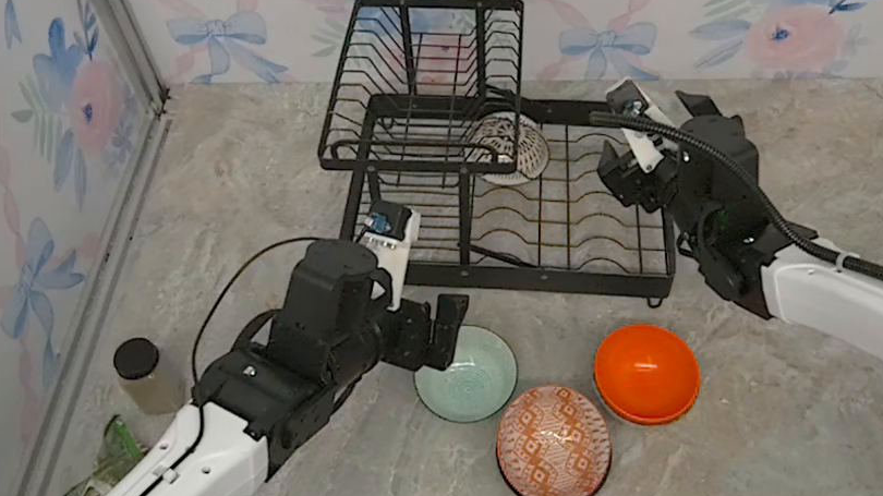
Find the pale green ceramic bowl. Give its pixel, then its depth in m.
(481, 382), 0.923 m
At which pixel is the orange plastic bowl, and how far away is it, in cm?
(648, 376), 89.5 cm
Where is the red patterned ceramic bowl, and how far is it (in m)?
(553, 443), 0.867 m
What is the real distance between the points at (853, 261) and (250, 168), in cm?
81.0
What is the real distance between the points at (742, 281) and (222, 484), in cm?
43.0
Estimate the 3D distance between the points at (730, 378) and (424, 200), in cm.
45.1
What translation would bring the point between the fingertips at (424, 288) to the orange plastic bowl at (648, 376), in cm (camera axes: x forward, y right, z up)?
7.2, 23.9, -10.7
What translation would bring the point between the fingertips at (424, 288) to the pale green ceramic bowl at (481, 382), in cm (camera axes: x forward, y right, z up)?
10.1, 5.5, -12.0
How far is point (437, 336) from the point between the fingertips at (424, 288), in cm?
9.6
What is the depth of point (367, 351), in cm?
67.3
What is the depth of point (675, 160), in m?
0.80
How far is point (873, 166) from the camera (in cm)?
115.0
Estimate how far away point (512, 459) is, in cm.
84.5
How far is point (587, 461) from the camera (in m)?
0.85
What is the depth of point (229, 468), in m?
0.52
